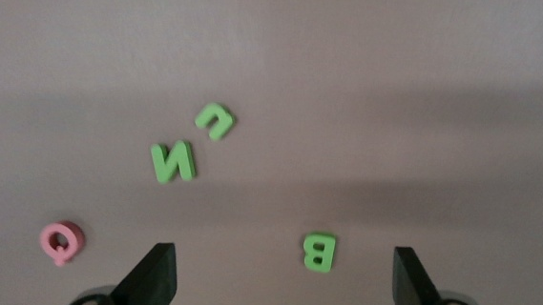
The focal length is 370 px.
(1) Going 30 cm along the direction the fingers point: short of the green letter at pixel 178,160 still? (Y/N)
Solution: N
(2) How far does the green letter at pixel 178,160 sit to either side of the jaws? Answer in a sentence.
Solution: The left-right offset of the green letter at pixel 178,160 with respect to the end effector is 9.3 cm to the left.
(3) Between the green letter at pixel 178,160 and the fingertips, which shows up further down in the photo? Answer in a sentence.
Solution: In the photo, the fingertips appear further down.
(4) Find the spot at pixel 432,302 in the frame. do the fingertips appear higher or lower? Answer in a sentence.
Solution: In the frame, the fingertips appear higher than the spot at pixel 432,302.
